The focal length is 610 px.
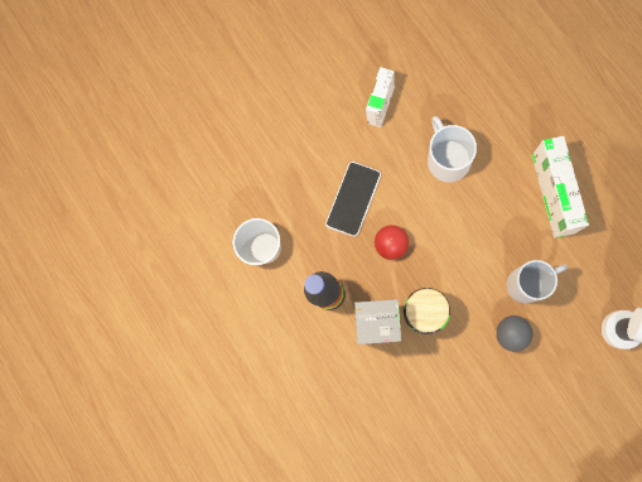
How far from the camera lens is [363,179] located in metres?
1.204

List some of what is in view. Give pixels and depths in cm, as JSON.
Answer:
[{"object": "ball", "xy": [513, 333], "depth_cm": 106.6}, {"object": "bottle", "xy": [324, 290], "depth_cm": 98.9}, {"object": "cup", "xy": [256, 241], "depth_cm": 121.5}, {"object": "phone", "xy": [353, 198], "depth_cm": 120.0}]

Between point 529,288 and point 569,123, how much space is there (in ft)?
1.126

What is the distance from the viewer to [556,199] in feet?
3.536

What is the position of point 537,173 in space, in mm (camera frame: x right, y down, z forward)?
(425, -132, 1161)

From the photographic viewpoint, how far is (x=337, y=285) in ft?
3.420

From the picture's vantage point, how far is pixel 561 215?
1067 mm

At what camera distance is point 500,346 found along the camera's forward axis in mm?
1129

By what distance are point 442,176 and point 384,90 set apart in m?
0.196

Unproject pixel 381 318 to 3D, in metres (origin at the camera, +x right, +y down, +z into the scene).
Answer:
(0.099, 0.125, 0.985)

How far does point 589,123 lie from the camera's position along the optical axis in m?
1.174

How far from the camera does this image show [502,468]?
3.592 feet

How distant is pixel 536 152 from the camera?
44.84 inches
